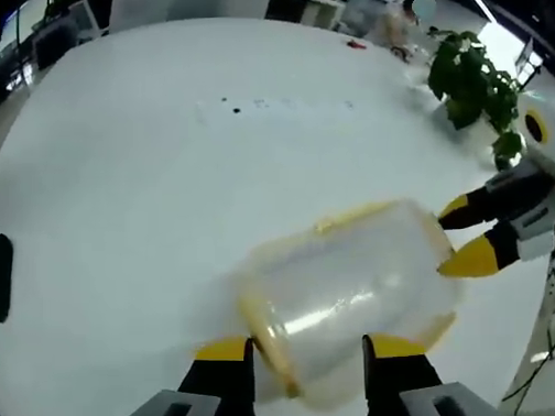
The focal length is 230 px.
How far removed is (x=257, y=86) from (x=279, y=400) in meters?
0.42

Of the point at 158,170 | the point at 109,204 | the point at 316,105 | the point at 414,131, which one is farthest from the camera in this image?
the point at 414,131

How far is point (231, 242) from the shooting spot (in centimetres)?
21.2

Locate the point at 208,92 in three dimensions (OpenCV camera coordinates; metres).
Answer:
(-0.113, -0.182, 0.328)

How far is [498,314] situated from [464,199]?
27.5 centimetres

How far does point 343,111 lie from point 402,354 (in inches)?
15.34

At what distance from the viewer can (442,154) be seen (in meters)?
0.41

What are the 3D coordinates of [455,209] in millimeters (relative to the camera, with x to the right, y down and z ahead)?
(161, -2, 169)

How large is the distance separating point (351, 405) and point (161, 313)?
0.615ft

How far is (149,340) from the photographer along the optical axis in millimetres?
149

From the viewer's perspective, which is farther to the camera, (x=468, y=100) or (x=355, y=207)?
(x=468, y=100)

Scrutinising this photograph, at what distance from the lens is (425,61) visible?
20.29 inches

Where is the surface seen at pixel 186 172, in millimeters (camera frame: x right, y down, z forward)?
(-100, -40, 243)

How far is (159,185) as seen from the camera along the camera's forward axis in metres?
0.23

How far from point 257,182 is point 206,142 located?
0.280 feet

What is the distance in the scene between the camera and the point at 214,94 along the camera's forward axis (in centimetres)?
32.9

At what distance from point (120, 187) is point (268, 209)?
16.8 centimetres

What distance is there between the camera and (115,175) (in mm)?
221

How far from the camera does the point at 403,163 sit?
34.3 centimetres

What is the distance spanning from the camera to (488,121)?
36.9 centimetres

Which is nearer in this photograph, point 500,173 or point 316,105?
point 500,173

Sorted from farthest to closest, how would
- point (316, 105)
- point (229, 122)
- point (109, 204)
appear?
point (316, 105), point (229, 122), point (109, 204)

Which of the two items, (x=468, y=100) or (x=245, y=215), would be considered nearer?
(x=245, y=215)
